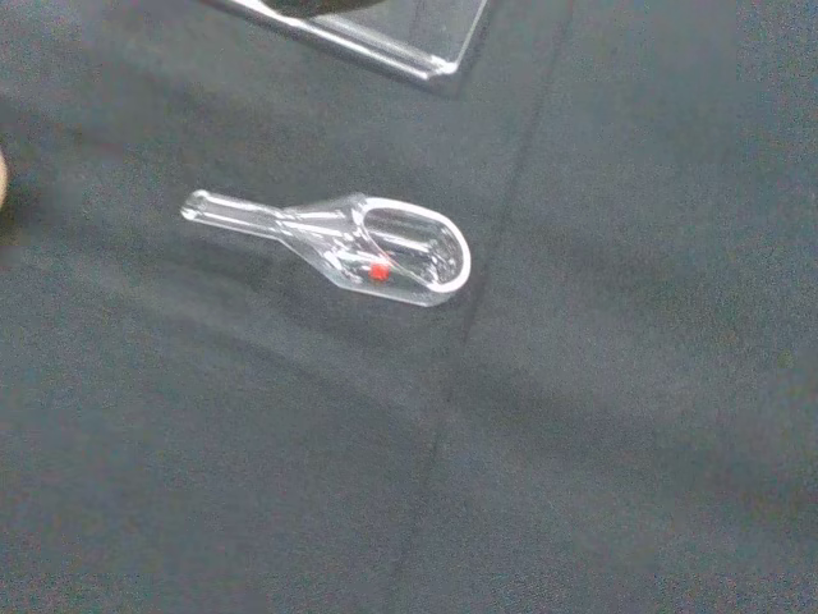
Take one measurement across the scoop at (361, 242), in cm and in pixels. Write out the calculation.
Actual size ≈ 11.0 cm
Edges: (185, 204), (470, 266)
Apparent size = √((470 - 185)² + (266 - 204)²) = 292 px
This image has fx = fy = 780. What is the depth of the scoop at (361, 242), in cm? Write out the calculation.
Depth = focal length × actual size / apparent size = 780 × 11.0 / 292 = 29.4 cm
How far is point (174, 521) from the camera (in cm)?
24.5
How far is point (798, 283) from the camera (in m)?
0.35
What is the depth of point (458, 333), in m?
0.30
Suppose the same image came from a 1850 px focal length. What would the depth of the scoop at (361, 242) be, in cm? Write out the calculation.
Depth = focal length × actual size / apparent size = 1850 × 11.0 / 292 = 69.7 cm
